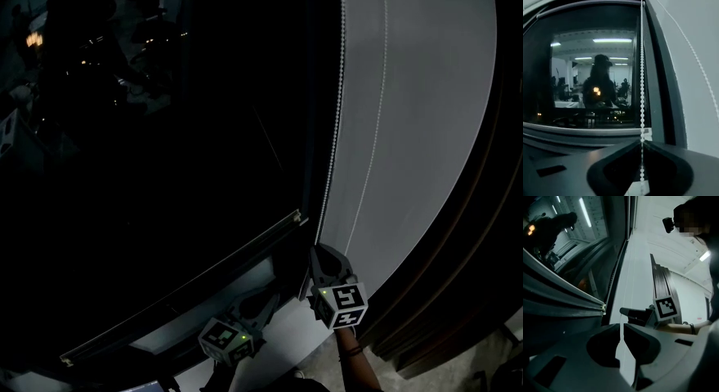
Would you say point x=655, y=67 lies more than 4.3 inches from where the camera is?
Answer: Yes
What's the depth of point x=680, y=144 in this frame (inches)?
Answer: 5.5
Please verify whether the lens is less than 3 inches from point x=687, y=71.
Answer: No
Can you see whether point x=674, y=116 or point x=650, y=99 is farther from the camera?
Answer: point x=650, y=99
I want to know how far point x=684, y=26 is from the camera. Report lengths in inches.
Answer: 5.5
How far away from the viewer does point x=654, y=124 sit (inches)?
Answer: 7.0
